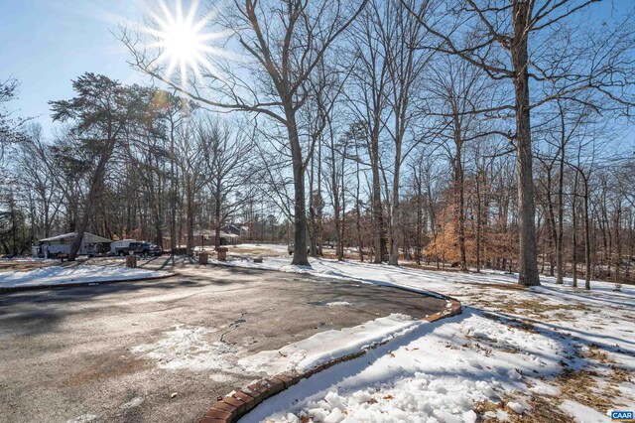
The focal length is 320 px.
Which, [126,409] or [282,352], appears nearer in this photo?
[126,409]

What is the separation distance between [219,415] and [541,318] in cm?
526

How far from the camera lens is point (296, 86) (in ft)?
41.5

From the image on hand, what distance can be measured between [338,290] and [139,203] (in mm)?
35541

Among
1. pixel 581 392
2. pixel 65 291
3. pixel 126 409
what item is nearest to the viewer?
pixel 126 409

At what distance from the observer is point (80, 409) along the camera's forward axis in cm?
219

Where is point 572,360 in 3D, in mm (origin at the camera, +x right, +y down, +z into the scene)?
(2818, 1647, 3535)

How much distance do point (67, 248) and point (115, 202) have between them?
7304mm

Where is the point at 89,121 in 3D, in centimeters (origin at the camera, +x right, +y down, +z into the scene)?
(-1422, -561, 2002)

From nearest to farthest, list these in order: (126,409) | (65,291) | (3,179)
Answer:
(126,409)
(65,291)
(3,179)

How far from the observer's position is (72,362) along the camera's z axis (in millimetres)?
3027

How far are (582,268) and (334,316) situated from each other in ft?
123

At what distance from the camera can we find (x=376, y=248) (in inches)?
758

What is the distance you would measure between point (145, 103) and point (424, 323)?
23.8 metres

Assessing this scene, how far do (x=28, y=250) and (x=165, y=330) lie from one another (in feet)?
164

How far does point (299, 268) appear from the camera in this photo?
484 inches

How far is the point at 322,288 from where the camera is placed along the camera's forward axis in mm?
7551

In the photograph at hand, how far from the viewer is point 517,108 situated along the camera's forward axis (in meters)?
7.88

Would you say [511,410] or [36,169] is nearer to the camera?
[511,410]

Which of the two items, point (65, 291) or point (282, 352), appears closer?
point (282, 352)

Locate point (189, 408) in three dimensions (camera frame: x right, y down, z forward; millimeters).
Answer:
(-887, 1360, 2213)

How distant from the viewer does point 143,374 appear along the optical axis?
275 cm

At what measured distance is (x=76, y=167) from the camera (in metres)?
22.3
